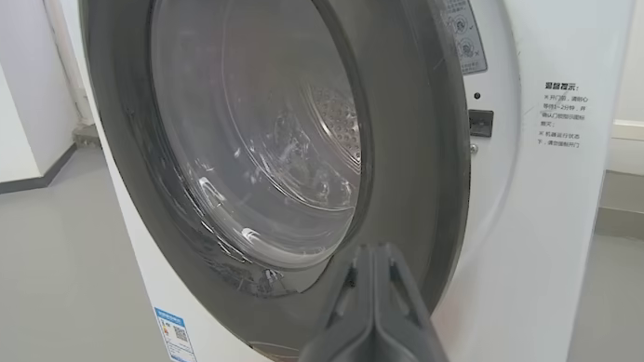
Prompt: Say the depth of the spot at [503, 356].
[a] 417 mm
[b] 759 mm
Response: a

Prompt: Which of the two, the spot at [408, 159] or the spot at [62, 158], is further from the camera?
[a] the spot at [62, 158]
[b] the spot at [408, 159]
Response: a

Prompt: How far away from the viewer does the spot at [563, 290] sit?
[a] 1230 mm
[b] 364 mm
[c] 198 mm
[d] 669 mm
Response: b

Prompt: In this picture, how far from the camera is the spot at [13, 345]?
[a] 581 mm
[b] 918 mm
Response: b

Prompt: In this picture, how far from the camera is the spot at [49, 17]?
[a] 1895 mm
[b] 3653 mm
Response: a

